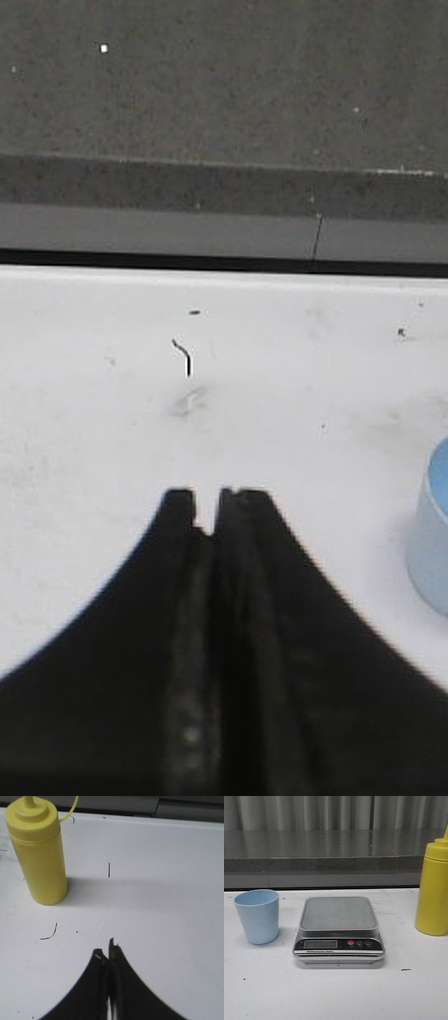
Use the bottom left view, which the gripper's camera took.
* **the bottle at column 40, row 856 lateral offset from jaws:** 0.09 m left.
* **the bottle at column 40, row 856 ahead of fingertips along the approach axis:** 0.20 m.
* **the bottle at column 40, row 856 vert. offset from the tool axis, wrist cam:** 0.02 m up.
